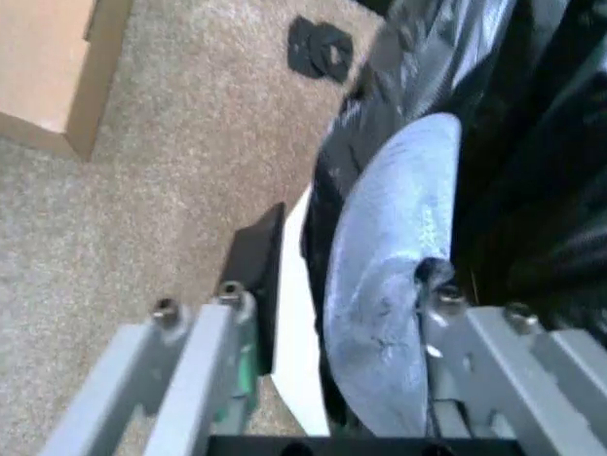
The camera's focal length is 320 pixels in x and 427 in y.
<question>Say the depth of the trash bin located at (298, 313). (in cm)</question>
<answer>33.1 cm.</answer>
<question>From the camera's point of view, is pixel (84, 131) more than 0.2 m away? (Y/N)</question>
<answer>Y.</answer>
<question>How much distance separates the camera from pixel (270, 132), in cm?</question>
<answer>36.5 cm.</answer>
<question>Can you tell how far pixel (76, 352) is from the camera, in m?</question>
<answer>0.272 m.</answer>
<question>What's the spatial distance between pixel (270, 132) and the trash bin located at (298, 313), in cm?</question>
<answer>15.7 cm.</answer>
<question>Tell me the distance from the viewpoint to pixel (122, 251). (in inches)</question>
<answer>11.6 in.</answer>
